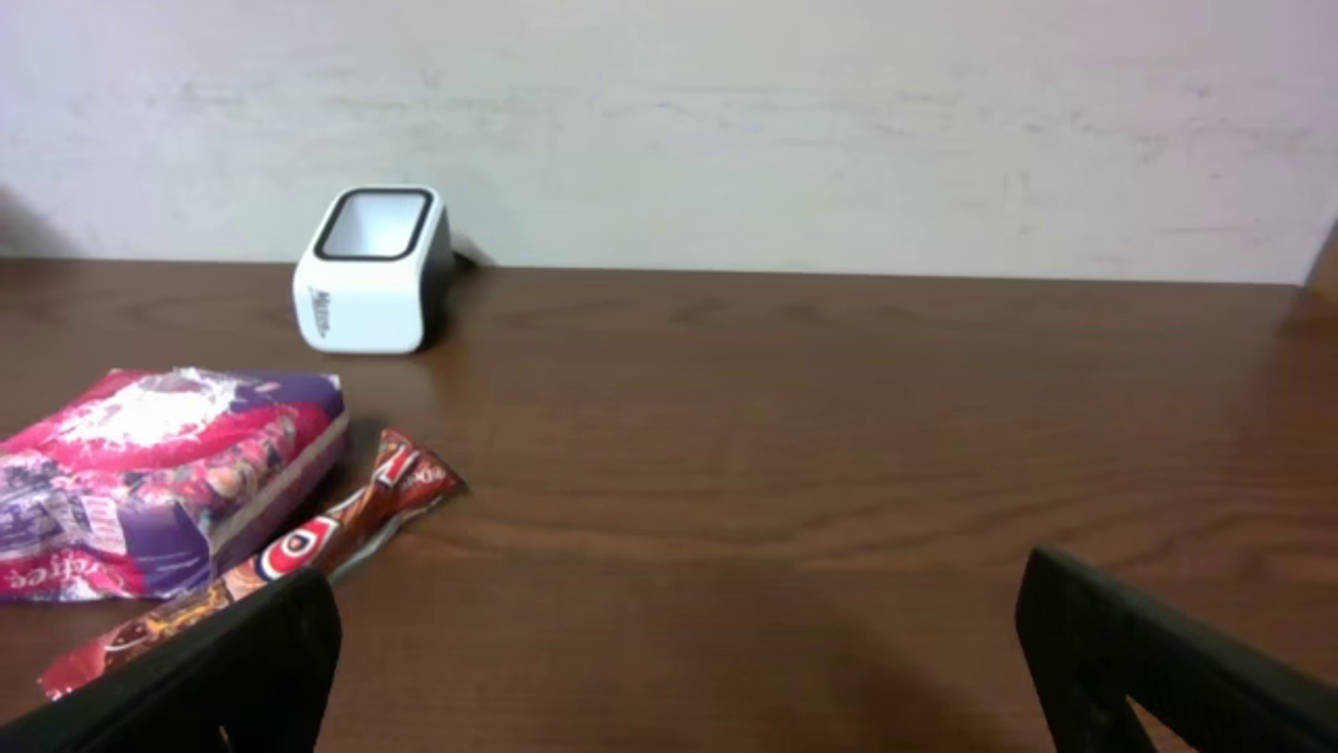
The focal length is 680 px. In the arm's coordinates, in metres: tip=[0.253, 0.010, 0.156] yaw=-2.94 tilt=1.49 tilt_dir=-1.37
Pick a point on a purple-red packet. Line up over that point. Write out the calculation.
Purple-red packet: at (155, 480)
Spot straight below the gripper: below the picture
Offset right in the picture: about -0.204 m
Offset up in the picture: about 0.146 m
Picture right, in the arm's axes = (cos(yaw), sin(yaw)) = (cos(-2.94), sin(-2.94)) = (-0.980, -0.200)
Picture up, in the arm's axes = (-sin(yaw), cos(yaw)) = (0.200, -0.980)
Move = offset right * picture right + offset up * picture up = -0.204 * (-0.980, -0.200) + 0.146 * (0.200, -0.980) = (0.229, -0.102) m
Goal = tip + move = (0.253, 0.010) + (0.229, -0.102) = (0.482, -0.092) m
Length of the move = sqrt(0.229^2 + (-0.102)^2) = 0.251 m
Lined up to begin with (within 0.02 m)? 0.251 >= 0.02, so no
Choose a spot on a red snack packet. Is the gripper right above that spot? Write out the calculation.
Red snack packet: at (331, 542)
Spot straight below the gripper: below the picture
Offset right in the picture: about -0.145 m
Offset up in the picture: about 0.153 m
Picture right, in the arm's axes = (cos(yaw), sin(yaw)) = (cos(-2.94), sin(-2.94)) = (-0.980, -0.200)
Picture up, in the arm's axes = (-sin(yaw), cos(yaw)) = (0.200, -0.980)
Move = offset right * picture right + offset up * picture up = -0.145 * (-0.980, -0.200) + 0.153 * (0.200, -0.980) = (0.173, -0.121) m
Goal = tip + move = (0.253, 0.010) + (0.173, -0.121) = (0.426, -0.111) m
Length of the move = sqrt(0.173^2 + (-0.121)^2) = 0.211 m
Lined up (within 0.02 m)? 0.211 >= 0.02, so no
